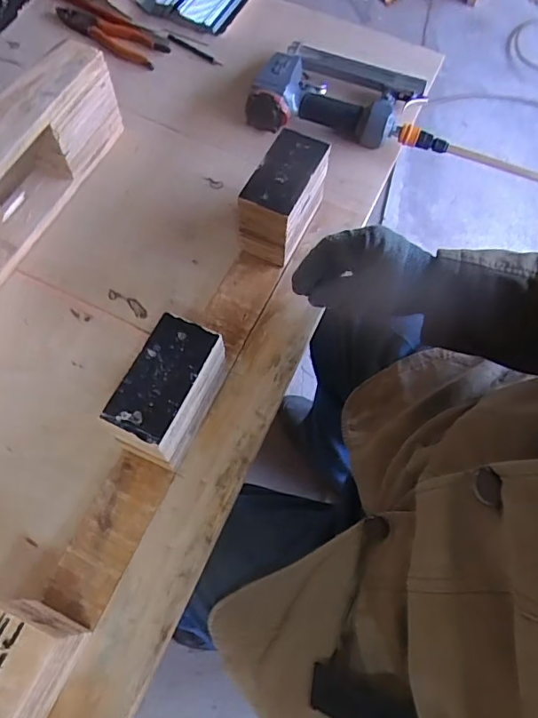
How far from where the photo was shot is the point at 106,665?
426 millimetres

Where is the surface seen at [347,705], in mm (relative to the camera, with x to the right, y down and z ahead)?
(61, 270, 394)

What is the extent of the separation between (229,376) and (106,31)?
58.1 cm

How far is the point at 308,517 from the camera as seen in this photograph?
0.578m

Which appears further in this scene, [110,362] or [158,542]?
[110,362]

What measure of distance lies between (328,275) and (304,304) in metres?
0.094

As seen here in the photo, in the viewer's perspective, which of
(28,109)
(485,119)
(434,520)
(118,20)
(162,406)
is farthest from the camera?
(485,119)

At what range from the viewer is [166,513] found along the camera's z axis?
47.7 centimetres

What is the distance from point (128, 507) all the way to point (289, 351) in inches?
9.08

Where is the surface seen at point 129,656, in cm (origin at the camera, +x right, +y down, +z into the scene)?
(-11.9, 25.3, 43.0)

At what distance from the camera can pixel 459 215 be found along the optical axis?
1319mm

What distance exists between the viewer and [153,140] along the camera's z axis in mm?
685

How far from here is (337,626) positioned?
1.423 feet

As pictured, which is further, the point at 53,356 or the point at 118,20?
the point at 118,20

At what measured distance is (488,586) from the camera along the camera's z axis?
264 millimetres

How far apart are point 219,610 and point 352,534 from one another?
0.172m

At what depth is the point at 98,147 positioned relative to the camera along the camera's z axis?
2.145ft

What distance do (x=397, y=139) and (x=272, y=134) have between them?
169 mm

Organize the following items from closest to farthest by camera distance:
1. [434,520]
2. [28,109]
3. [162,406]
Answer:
[434,520], [162,406], [28,109]

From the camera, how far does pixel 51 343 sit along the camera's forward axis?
56.6 centimetres

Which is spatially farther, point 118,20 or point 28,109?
point 118,20

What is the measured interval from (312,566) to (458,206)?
1171 millimetres

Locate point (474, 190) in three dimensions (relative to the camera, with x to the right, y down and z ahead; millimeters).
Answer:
(565, -463, 1389)
